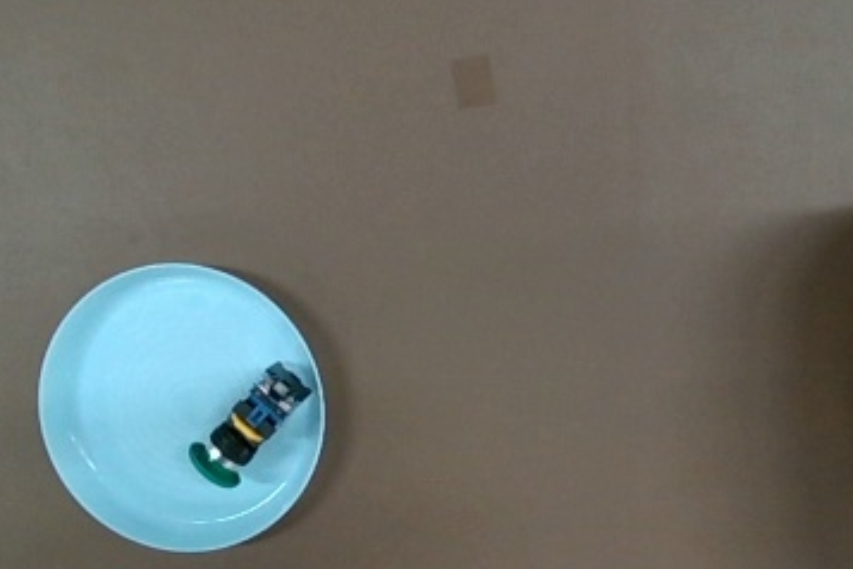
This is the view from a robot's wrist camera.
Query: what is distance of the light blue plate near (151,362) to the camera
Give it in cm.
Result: Approx. 59.3 centimetres.
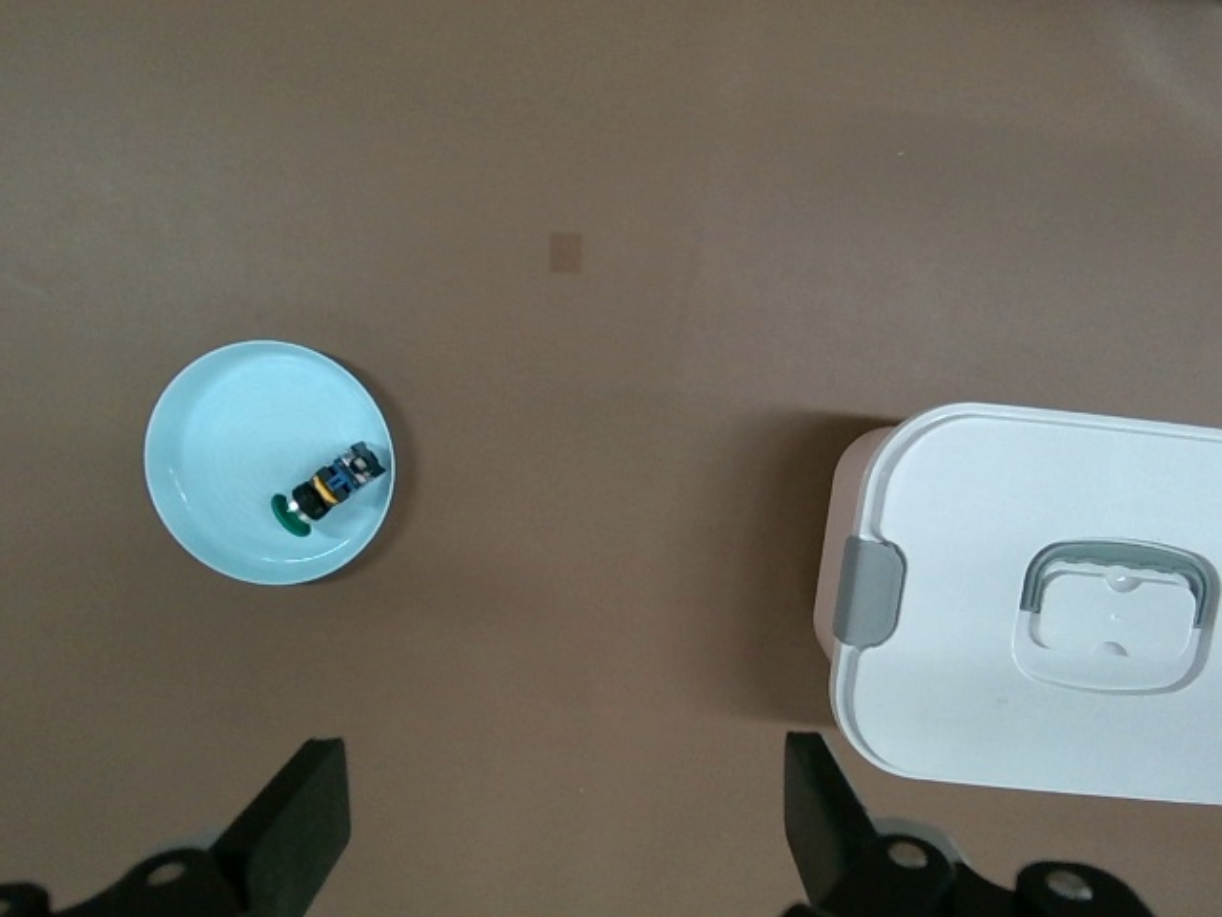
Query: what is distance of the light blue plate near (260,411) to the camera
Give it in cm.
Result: Approx. 56.0 centimetres.
